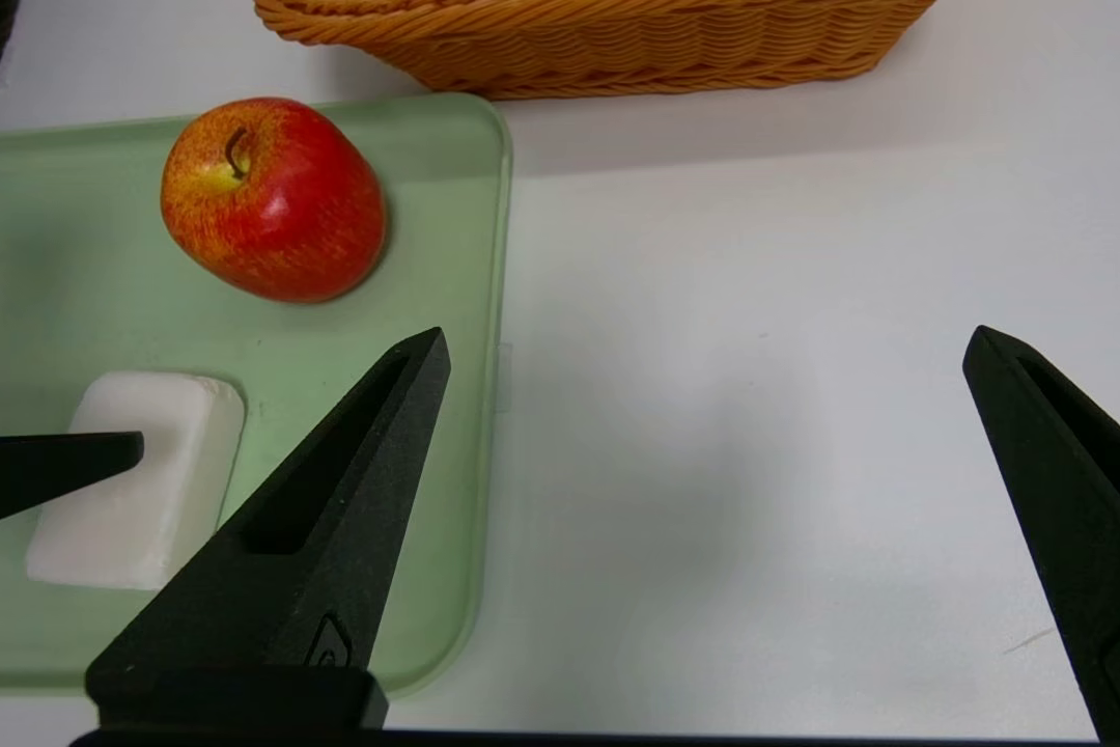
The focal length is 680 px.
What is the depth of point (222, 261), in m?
0.252
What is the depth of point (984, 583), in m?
0.238
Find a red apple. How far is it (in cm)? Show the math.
Position in the image: (274, 196)
Endpoints: (221, 278), (332, 123)
Span in the image = √((332 - 221)² + (278 - 123)²) = 191 px
Actual span ≈ 7.4 cm
Depth = focal length · actual span / span in the image = 680 · 7.4 / 191 = 26.3 cm
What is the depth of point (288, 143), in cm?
24.9
